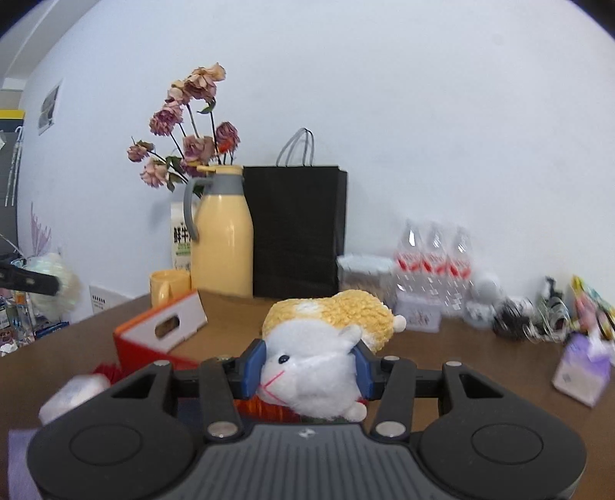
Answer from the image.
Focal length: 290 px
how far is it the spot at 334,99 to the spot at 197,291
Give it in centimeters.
Approximately 57.9 cm.

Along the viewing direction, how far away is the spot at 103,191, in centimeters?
Approximately 98.2 cm.

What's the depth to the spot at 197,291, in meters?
Approximately 0.516 m.

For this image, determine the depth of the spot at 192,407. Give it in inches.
Approximately 9.8 in.

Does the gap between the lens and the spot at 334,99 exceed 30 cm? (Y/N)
Y.

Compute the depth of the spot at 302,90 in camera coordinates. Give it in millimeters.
Approximately 659 mm.

